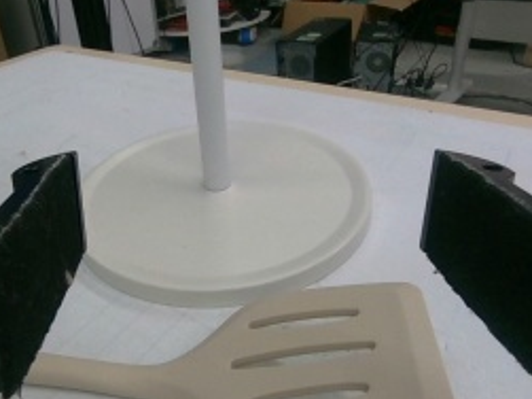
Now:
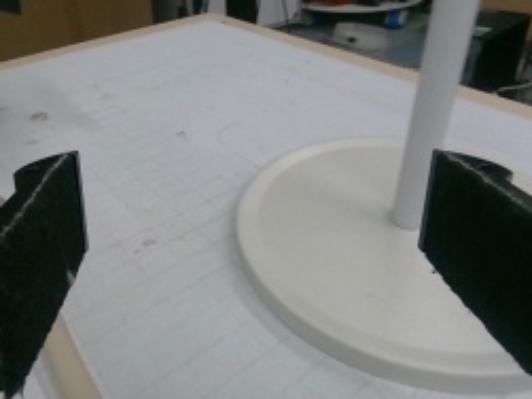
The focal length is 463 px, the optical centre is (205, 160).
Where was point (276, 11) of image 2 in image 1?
[130, 40]
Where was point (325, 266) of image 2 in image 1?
[147, 233]
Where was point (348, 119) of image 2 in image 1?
[177, 116]
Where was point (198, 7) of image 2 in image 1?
[51, 44]
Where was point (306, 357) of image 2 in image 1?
[133, 309]
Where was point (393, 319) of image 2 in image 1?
[201, 260]
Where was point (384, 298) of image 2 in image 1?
[195, 246]
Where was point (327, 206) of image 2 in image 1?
[151, 187]
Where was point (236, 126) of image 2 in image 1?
[75, 138]
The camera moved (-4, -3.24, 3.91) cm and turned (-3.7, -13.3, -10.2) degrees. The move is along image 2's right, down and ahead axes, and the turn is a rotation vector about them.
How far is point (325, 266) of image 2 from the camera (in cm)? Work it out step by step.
Same point in image 1: (147, 233)
Lens distortion: small
Without the rotation = (147, 233) rotated by (3.7, 13.3, 10.2) degrees = (245, 201)
Shift in x = 245 - 325 = -80 px
Pixels from centre = 245 - 205 = 40 px
Depth = (focal length * move right - pixels from centre * move ahead) / shift = (463 * (-4) - 40 * 3.91) / (-80) = (-1852 - 156.4) / (-80) = -2008.4 / (-80) = 25.1 cm
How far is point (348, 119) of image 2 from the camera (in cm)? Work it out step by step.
Same point in image 1: (177, 116)
Lens distortion: small
Without the rotation = (177, 116) rotated by (3.7, 13.3, 10.2) degrees = (296, 90)
Shift in x = 296 - 348 = -52 px
Pixels from centre = 296 - 205 = 91 px
Depth = (focal length * move right - pixels from centre * move ahead) / shift = (463 * (-4) - 91 * 3.91) / (-52) = (-1852 - 355.81) / (-52) = -2207.81 / (-52) = 42.5 cm
